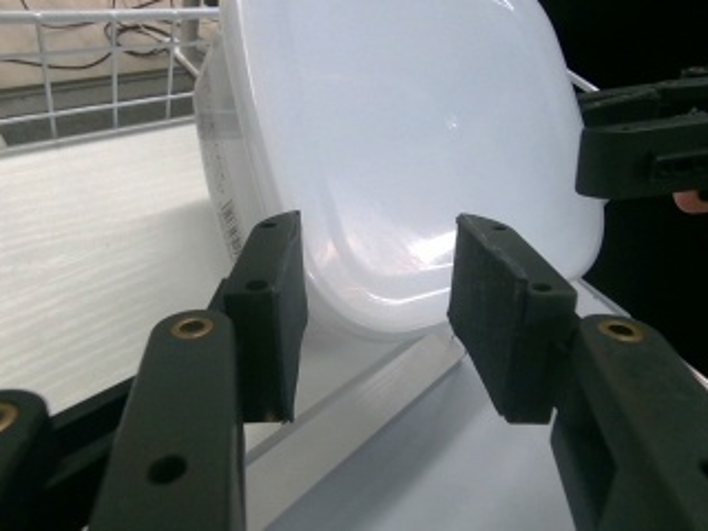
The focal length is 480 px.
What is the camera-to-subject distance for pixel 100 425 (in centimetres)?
7.0

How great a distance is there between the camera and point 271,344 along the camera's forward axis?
82 millimetres

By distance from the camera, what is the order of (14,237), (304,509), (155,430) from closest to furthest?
(155,430) < (14,237) < (304,509)

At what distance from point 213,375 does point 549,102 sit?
0.645 feet

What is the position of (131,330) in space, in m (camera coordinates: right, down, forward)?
(-0.072, 0.021, 0.153)

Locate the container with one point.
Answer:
[399,144]

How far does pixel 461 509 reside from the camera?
35.5cm

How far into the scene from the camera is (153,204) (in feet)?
0.626

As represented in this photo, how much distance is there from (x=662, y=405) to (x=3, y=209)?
0.652 ft

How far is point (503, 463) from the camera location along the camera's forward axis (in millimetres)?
393

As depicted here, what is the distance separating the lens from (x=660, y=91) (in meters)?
0.196

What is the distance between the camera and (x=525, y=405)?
83mm

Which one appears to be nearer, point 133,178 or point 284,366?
point 284,366

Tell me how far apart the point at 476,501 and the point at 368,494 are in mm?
88

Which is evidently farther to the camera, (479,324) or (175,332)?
(479,324)

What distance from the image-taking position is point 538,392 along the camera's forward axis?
8.2 cm

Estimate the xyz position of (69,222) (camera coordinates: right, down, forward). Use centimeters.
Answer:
(-10.4, -1.6, 17.2)

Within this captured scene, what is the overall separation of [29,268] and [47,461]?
0.120 m
